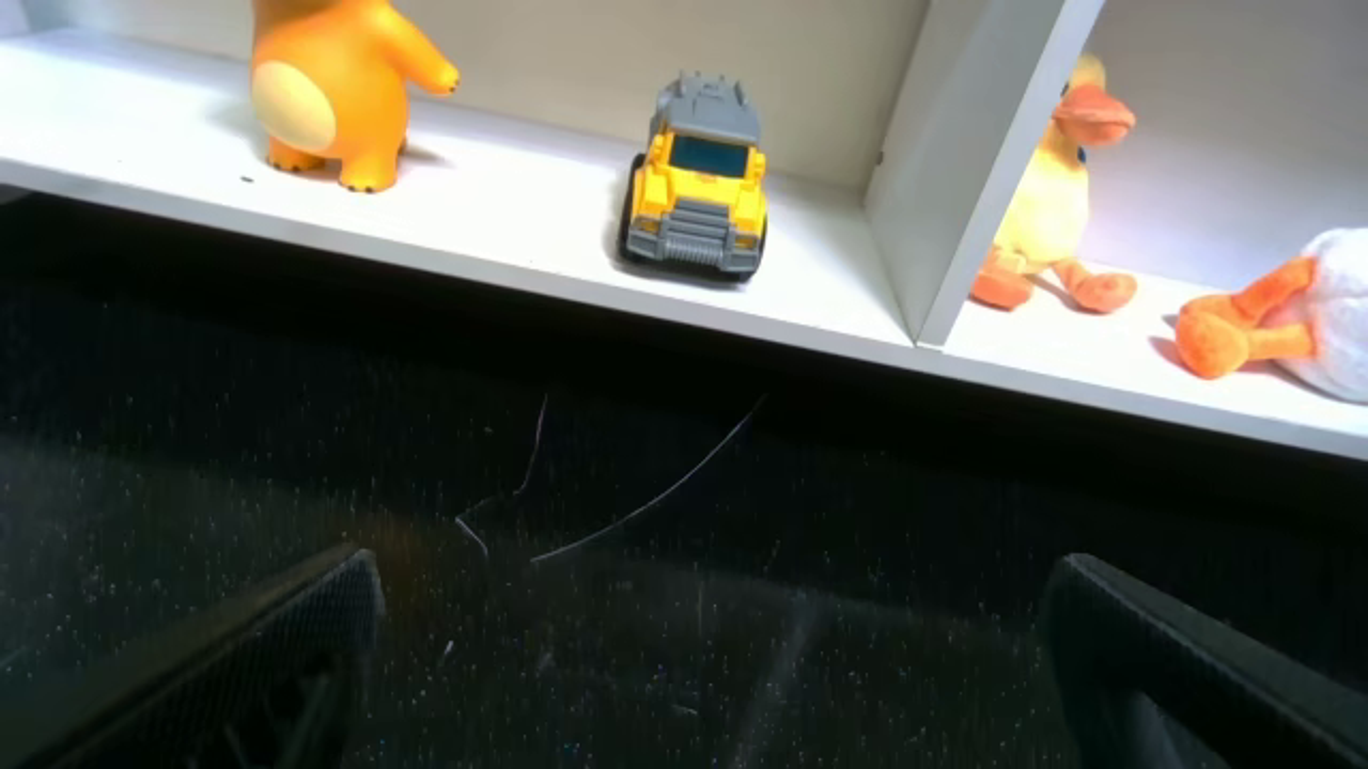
Q: Would pushing the plush duck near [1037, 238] to the left, as seen from the camera, move it toward the probable toy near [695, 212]?
A: yes
Q: If the plush duck were pushed directly away from the probable toy, would it move to the right or left in the image?
A: right
